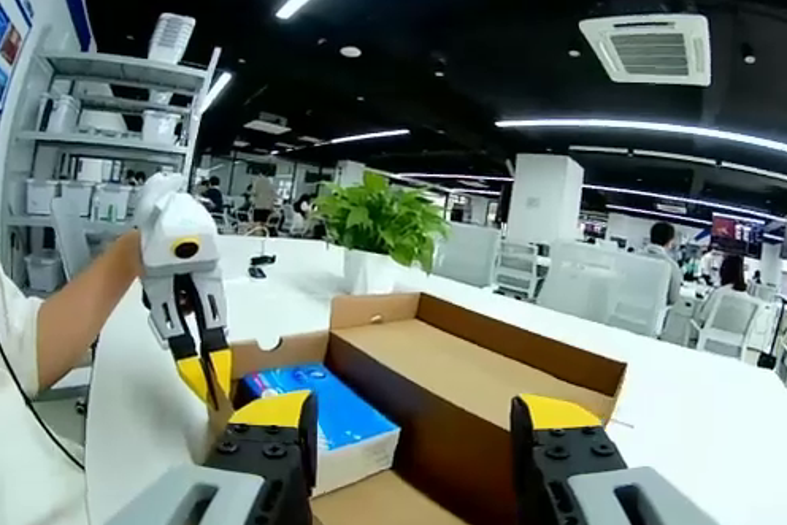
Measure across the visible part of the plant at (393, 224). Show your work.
Physical size: about 31.3 cm
Edges: (325, 195), (433, 241)
Size in the image = sqrt((433 - 325)^2 + (241 - 195)^2) = 117 px
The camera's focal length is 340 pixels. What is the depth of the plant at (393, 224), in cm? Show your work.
Depth = focal length * physical size / size in the image = 340 * 31.3 / 117 = 91.0 cm
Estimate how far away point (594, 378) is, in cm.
29.7
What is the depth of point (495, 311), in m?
0.957
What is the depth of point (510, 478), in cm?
19.9
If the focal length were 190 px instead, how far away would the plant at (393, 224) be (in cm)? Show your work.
Depth = focal length * physical size / size in the image = 190 * 31.3 / 117 = 50.8 cm
